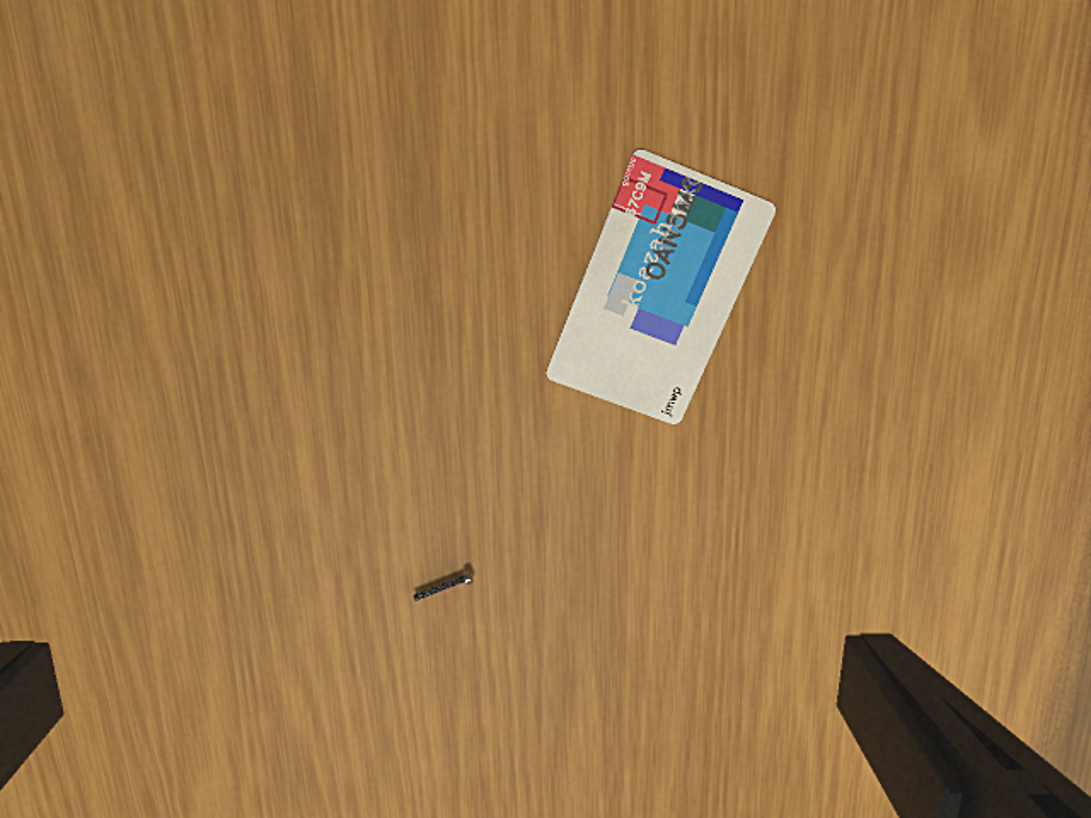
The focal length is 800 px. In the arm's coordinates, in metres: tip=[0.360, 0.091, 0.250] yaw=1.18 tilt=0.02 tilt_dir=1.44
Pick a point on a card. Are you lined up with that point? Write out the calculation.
Card: at (658, 287)
Going straight down, the gripper lands at: (492, 342)
Error right in the image ≈ 0.059 m
Error up in the image ≈ 0.020 m
Image right, in the arm's axes = (cos(yaw), sin(yaw)) = (cos(1.18), sin(1.18)) = (0.381, 0.925)
Image up, in the arm's axes = (-sin(yaw), cos(yaw)) = (-0.925, 0.381)
Move = error right × image right + error up × image up = 0.059 × (0.381, 0.925) + 0.020 × (-0.925, 0.381) = (0.004, 0.062) m
Goal = tip + move = (0.360, 0.091) + (0.004, 0.062) = (0.364, 0.153) m
Length of the move = √(0.004² + 0.062²) = 0.062 m
Lined up (within 0.02 m)? 0.062 ≥ 0.02, so no
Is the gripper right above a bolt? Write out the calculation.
Bolt: at (445, 585)
Going straight down, the gripper lands at: (492, 342)
Error right in the image ≈ -0.020 m
Error up in the image ≈ -0.096 m
Image right, in the arm's axes = (cos(yaw), sin(yaw)) = (cos(1.18), sin(1.18)) = (0.381, 0.925)
Image up, in the arm's axes = (-sin(yaw), cos(yaw)) = (-0.925, 0.381)
Move = error right × image right + error up × image up = -0.020 × (0.381, 0.925) + (-0.096) × (-0.925, 0.381) = (0.081, -0.055) m
Goal = tip + move = (0.360, 0.091) + (0.081, -0.055) = (0.441, 0.036) m
Length of the move = √(0.081² + (-0.055)²) = 0.098 m
Lined up (within 0.02 m)? 0.098 ≥ 0.02, so no
